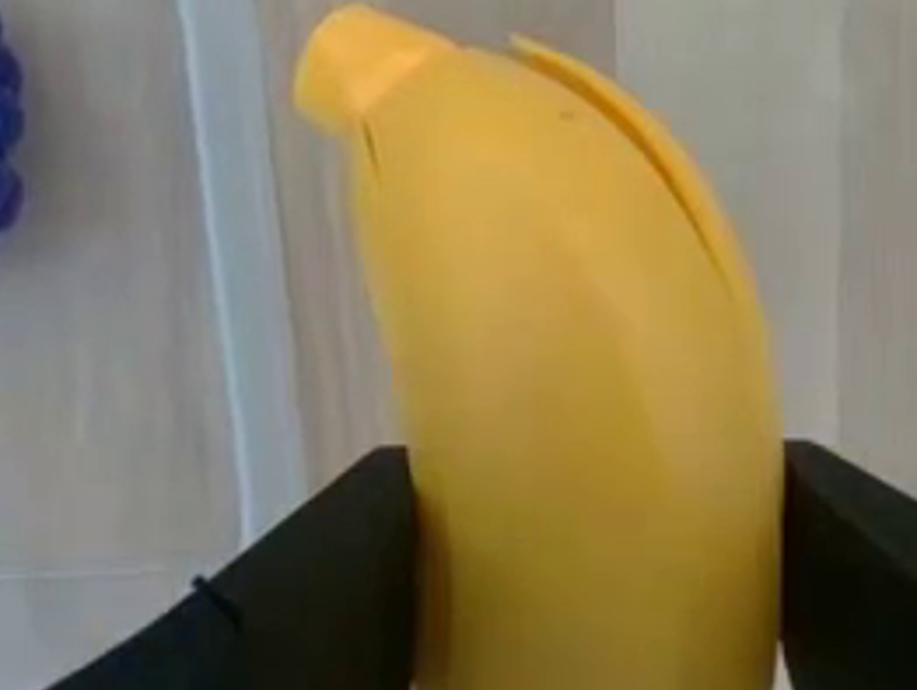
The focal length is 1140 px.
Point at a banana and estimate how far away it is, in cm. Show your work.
Position in the image: (551, 253)
Endpoints: (413, 472), (778, 436)
Span in pixels = √((778 − 413)² + (472 − 436)²) = 367 px
Real span ≈ 3.0 cm
Distance from the camera = focal length × real span / span in pixels = 1140 × 3.0 / 367 = 9.3 cm
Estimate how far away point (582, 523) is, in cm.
8.7
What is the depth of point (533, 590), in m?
0.089
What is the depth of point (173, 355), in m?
0.257
